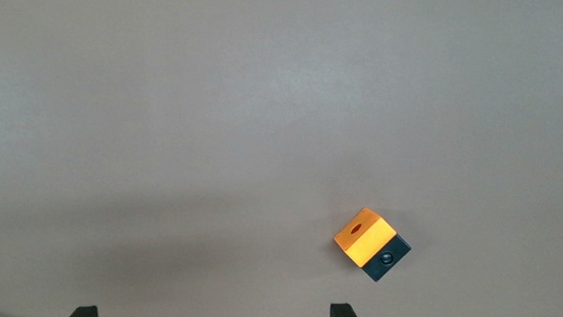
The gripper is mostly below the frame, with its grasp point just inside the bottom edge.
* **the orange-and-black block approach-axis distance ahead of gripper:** 38.1 cm.
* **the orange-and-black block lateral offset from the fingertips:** Right: 20.1 cm.
